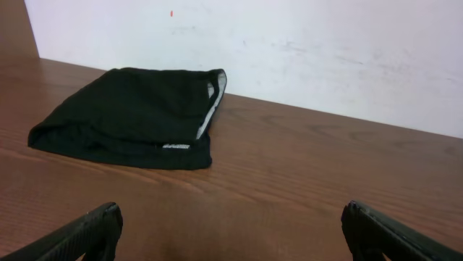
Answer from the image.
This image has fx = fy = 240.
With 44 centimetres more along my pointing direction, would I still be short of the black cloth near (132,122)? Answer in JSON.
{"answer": false}

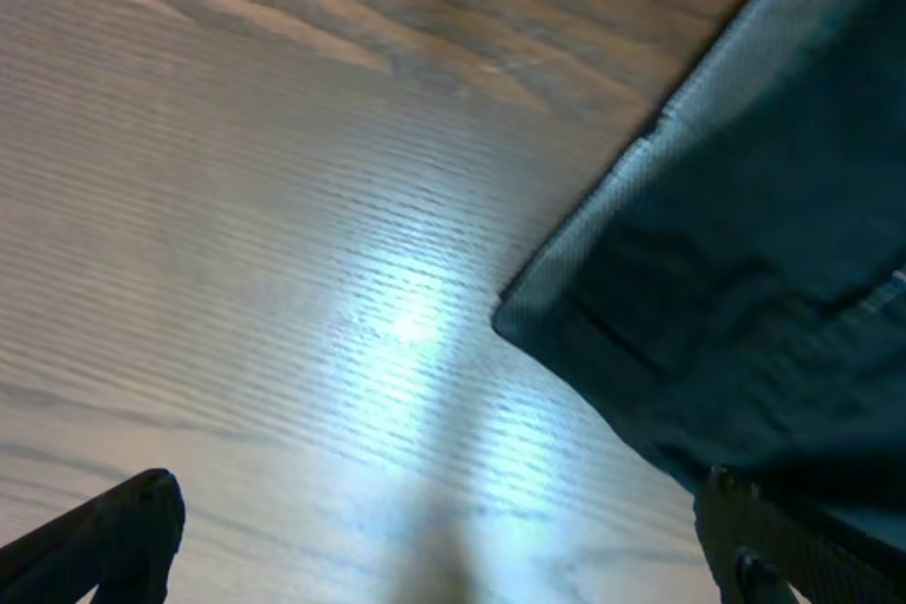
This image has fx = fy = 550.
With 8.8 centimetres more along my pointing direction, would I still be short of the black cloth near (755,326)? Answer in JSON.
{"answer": true}

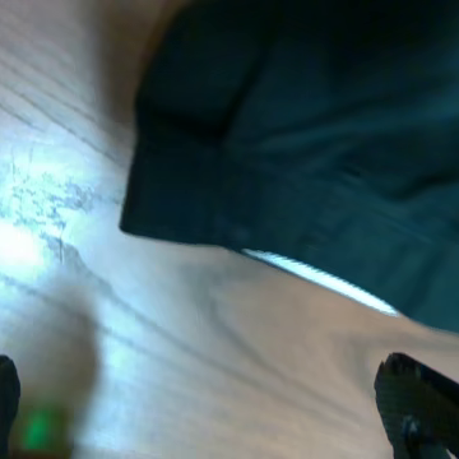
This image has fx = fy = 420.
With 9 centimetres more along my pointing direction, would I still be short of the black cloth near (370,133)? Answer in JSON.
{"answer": true}

